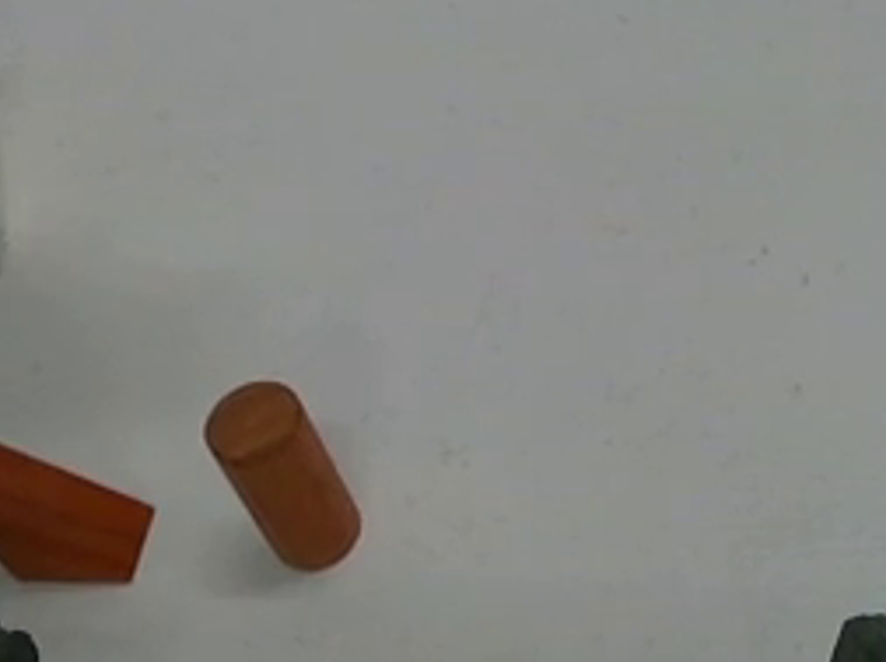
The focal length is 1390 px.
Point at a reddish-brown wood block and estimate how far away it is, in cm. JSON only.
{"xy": [36, 516], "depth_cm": 42.4}
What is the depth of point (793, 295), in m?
0.442
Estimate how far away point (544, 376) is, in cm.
44.6
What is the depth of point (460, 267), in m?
0.481
